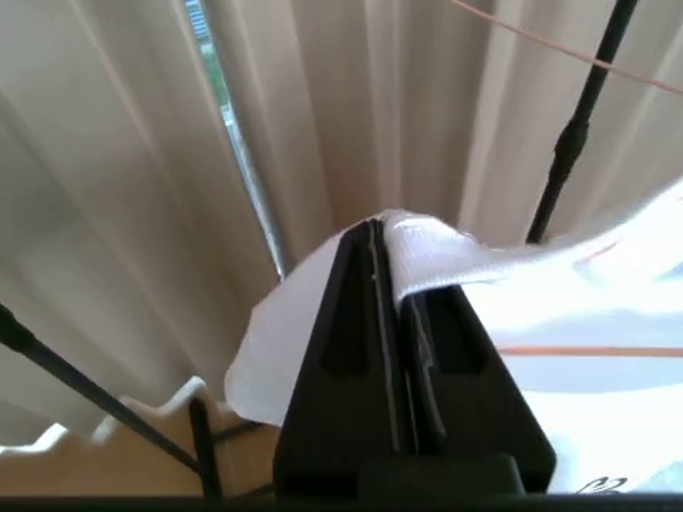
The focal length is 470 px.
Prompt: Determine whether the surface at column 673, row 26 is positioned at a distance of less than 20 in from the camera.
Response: no

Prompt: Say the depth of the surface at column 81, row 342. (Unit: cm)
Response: I'd estimate 91.6 cm.

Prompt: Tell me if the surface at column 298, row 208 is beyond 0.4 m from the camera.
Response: yes

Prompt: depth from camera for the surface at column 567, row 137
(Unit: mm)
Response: Estimated at 592 mm.

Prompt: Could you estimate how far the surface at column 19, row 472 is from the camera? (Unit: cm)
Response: I'd say 121.4 cm.

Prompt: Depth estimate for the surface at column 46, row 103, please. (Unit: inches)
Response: The depth is 23.2 in.

